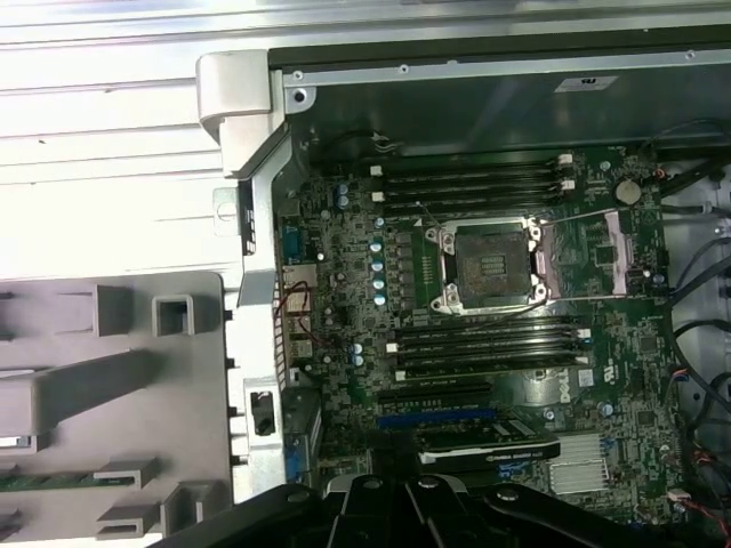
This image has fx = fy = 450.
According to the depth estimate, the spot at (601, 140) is 36.1 cm from the camera.
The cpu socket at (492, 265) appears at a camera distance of 35.9 cm.
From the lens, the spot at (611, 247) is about 35.9 cm away.
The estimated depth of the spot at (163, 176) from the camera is 37.6 cm.
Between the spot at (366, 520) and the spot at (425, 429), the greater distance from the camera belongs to the spot at (425, 429).
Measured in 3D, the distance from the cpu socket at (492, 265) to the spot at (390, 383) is 12.4 cm.
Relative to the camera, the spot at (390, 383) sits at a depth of 35.6 cm.
